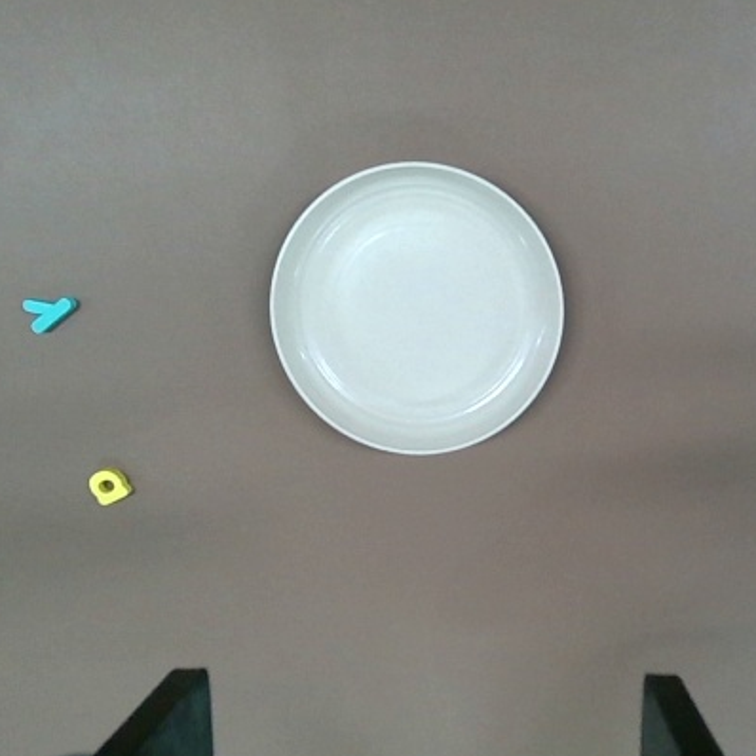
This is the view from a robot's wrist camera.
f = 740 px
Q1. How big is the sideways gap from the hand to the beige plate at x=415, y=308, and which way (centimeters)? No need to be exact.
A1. Left: 3 cm.

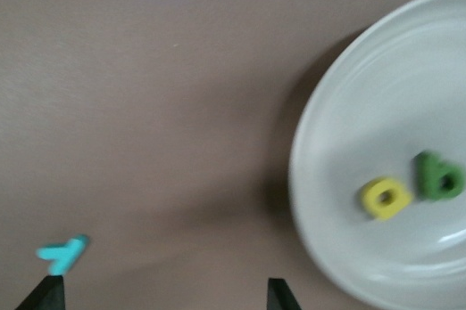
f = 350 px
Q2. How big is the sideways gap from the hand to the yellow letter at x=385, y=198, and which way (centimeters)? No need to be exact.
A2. Right: 14 cm.

